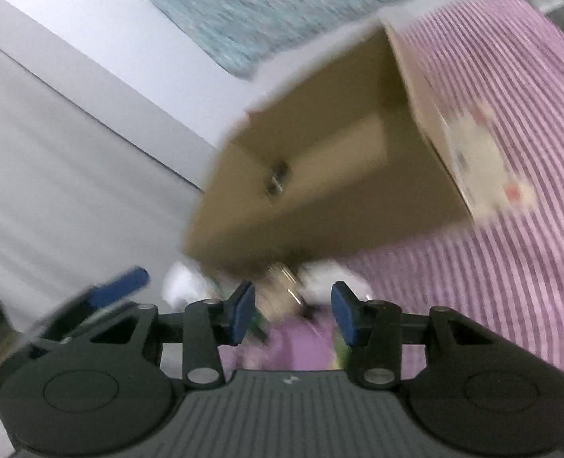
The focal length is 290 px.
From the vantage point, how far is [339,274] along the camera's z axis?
0.262 meters

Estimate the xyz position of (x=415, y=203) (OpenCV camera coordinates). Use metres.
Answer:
(0.106, -0.020, 0.220)

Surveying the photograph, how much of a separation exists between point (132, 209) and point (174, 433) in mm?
1353

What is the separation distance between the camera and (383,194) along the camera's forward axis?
0.714ft

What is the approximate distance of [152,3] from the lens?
3.751ft

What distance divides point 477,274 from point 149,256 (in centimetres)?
129.4

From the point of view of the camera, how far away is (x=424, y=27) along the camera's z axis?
400mm

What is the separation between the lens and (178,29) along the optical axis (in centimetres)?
124.9

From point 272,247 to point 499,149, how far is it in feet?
0.865

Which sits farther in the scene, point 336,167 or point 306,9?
point 306,9

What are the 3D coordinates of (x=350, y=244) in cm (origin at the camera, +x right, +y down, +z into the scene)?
(6.8, 1.5, 28.9)

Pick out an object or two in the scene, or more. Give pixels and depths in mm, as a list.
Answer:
- gold disc (281,289): 310 mm

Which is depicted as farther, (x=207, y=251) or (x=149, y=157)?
(x=149, y=157)

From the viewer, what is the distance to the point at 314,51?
1.313 metres

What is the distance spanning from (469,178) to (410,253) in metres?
0.095

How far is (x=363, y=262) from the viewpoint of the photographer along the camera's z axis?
302 millimetres

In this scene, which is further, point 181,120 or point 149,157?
point 149,157

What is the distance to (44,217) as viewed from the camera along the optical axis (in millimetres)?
926
